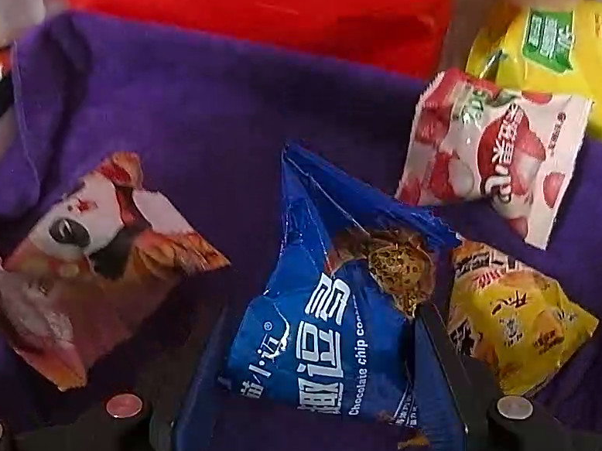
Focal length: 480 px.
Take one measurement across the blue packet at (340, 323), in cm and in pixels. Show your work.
Real size ~ 5.5 cm
Edge pixels: (316, 411), (377, 189)
Apparent size = sqrt((377 - 316)**2 + (411 - 189)**2) = 230 px
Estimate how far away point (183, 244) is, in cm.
14.2
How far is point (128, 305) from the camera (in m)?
0.14
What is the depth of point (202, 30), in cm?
23.5
